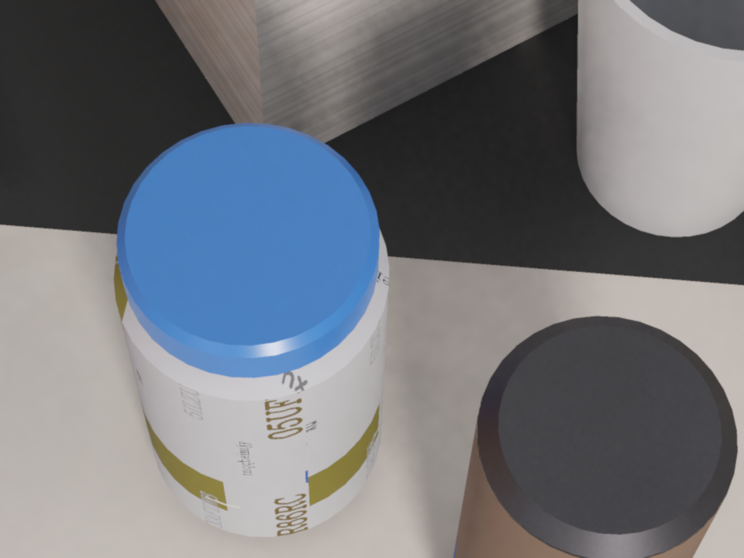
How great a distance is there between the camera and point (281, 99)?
1.757ft

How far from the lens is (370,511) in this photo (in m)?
0.52

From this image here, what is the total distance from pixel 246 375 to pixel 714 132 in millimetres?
146

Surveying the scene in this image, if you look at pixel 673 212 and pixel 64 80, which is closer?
pixel 673 212

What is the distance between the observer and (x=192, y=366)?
16.75 inches

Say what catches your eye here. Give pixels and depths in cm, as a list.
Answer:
- jar (256,325): 41.2 cm

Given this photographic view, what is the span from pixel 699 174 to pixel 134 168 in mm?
164

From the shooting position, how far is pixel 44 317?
0.55m

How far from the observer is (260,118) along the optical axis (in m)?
0.54

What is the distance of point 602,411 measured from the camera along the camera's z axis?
15.45 inches

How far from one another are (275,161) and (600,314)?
0.498ft

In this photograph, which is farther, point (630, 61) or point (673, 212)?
point (673, 212)

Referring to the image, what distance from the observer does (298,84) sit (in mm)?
533

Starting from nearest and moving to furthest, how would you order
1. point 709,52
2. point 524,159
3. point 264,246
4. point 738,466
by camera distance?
point 264,246
point 709,52
point 738,466
point 524,159

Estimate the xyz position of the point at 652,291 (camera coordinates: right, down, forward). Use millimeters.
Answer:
(80, 4, 552)

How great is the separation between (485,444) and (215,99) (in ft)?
0.71

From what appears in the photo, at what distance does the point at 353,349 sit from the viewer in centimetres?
43.0

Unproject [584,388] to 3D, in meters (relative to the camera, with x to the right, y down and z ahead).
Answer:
(0.043, 0.022, 0.394)
